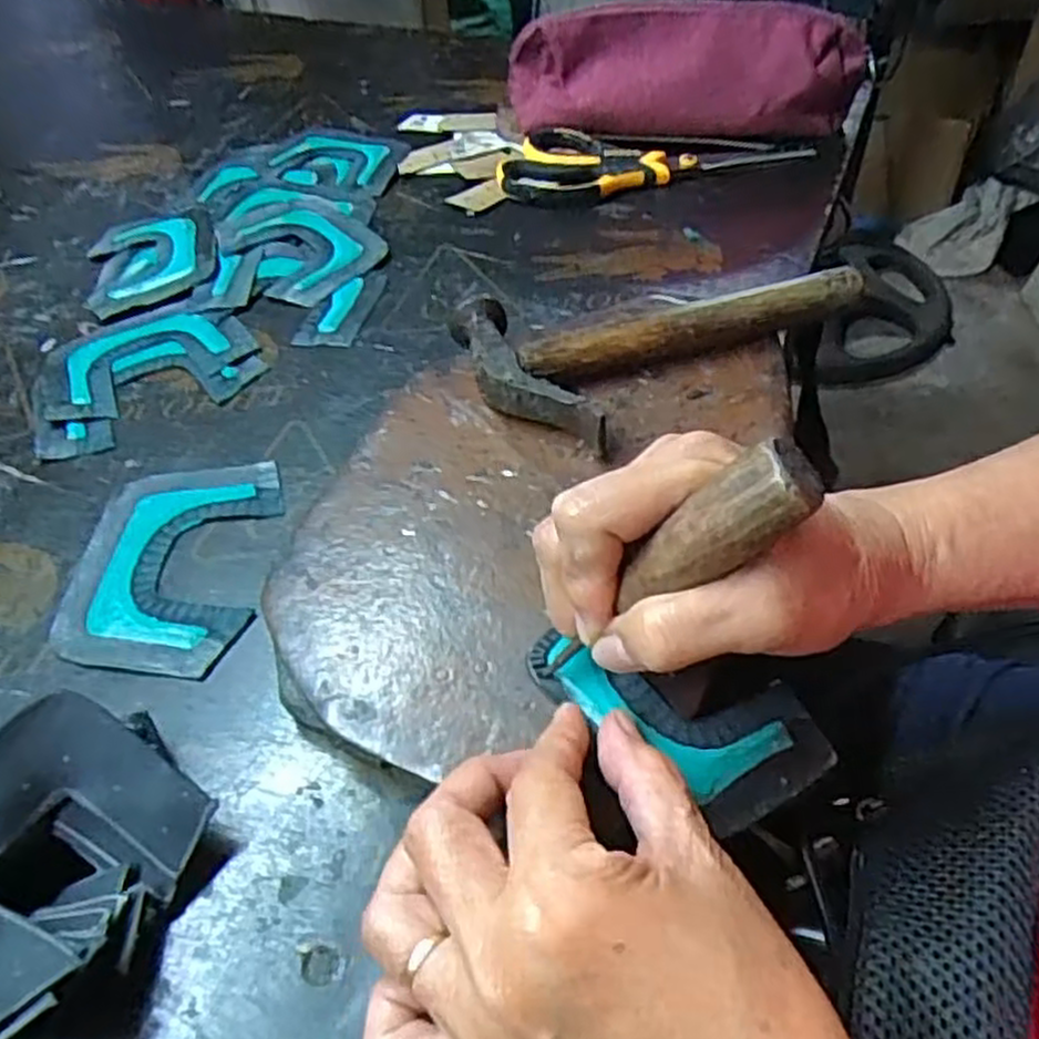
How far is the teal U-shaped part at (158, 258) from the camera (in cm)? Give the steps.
Edges: (86, 302), (215, 262)
Real size ~ 8.2 cm
Apparent size = sqrt((215 - 86)**2 + (302 - 262)**2) = 135 px
Focal length ~ 850 px
Depth = focal length * real size / apparent size = 850 * 8.2 / 135 = 51.6 cm
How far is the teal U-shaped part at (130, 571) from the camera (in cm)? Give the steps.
Edges: (54, 651), (275, 464)
Real size ~ 12.4 cm
Apparent size = sqrt((275 - 54)**2 + (651 - 464)**2) = 289 px
Depth = focal length * real size / apparent size = 850 * 12.4 / 289 = 36.5 cm
